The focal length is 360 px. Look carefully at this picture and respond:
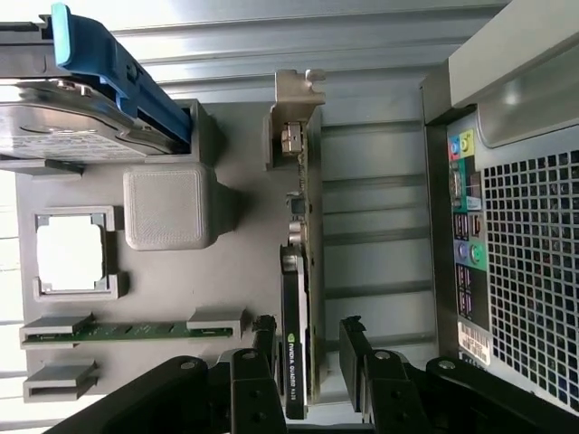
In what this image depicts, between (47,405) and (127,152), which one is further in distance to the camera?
(47,405)

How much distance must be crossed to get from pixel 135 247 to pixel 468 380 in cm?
10.6

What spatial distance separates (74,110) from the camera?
0.12 metres

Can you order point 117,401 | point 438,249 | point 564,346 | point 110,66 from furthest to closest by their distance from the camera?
1. point 438,249
2. point 564,346
3. point 110,66
4. point 117,401

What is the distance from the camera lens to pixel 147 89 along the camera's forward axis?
0.15 metres

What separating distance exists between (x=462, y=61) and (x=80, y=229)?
0.843 feet

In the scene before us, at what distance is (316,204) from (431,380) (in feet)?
0.54

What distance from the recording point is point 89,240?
0.784ft

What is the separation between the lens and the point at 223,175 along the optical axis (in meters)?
0.26

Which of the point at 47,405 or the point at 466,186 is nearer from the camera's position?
the point at 466,186

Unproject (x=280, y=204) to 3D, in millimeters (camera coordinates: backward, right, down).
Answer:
(-256, -6, -12)

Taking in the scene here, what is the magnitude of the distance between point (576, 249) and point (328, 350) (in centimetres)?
17.1

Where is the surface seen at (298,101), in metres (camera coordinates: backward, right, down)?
(-0.137, 0.004, -0.046)

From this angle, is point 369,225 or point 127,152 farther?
point 369,225

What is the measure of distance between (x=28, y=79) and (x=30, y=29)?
14mm

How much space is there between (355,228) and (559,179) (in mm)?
133

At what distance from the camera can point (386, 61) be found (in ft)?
0.85

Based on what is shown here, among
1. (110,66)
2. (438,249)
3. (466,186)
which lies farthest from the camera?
(438,249)

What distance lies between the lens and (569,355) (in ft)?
0.50

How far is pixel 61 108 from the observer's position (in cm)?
11.9

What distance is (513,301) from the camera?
0.19 metres

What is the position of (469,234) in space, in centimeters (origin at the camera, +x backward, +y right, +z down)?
(-22.6, 11.5, 0.8)

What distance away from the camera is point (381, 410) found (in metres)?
0.08
